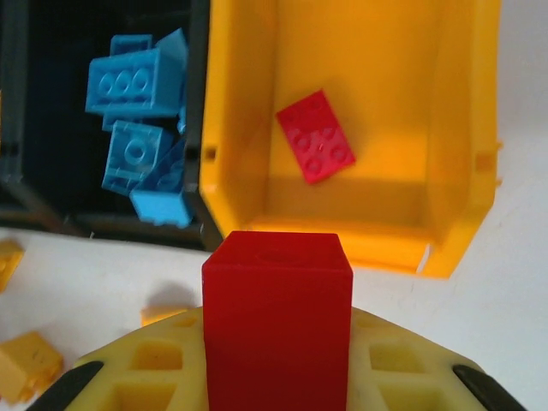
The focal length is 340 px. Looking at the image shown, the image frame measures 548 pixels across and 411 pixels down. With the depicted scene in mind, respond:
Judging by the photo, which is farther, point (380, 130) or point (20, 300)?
point (20, 300)

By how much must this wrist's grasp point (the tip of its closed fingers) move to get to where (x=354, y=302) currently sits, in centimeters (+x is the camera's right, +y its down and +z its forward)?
(5.2, 2.9, 12.2)

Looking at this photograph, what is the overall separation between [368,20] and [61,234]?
0.25 metres

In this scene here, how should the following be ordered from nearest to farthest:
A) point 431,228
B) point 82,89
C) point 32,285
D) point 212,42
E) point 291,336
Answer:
point 291,336 < point 212,42 < point 431,228 < point 82,89 < point 32,285

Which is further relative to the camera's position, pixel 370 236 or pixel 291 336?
pixel 370 236

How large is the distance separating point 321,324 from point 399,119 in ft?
0.57

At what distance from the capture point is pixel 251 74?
181mm

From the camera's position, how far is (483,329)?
19.6 cm

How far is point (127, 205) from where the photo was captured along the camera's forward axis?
0.25 meters

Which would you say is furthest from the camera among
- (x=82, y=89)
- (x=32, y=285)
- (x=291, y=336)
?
(x=32, y=285)

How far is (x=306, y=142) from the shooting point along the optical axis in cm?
20.0

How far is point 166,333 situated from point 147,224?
0.14 metres

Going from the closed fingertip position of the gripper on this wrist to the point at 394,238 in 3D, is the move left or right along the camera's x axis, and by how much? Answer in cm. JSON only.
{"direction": "right", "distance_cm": 6.0}

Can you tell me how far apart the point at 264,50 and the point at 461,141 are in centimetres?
12.2

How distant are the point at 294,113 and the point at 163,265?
148 mm

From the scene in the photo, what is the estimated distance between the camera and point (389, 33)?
204 mm

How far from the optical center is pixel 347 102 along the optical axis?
212 millimetres

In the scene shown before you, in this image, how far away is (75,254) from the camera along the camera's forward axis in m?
0.28

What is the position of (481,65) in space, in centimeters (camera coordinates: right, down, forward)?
(8.0, -5.4, 12.8)

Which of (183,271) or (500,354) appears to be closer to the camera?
(500,354)

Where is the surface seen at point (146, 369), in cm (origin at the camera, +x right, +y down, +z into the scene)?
(-2.4, 3.2, 6.4)

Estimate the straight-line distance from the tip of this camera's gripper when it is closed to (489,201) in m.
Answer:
0.10

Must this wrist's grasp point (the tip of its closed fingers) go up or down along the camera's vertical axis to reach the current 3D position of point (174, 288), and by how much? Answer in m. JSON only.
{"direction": "down", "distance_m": 0.028}

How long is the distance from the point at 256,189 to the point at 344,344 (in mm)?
144

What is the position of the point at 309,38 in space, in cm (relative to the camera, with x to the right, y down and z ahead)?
(2.4, -10.9, 21.7)

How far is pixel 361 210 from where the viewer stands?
211mm

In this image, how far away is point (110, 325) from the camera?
266 mm
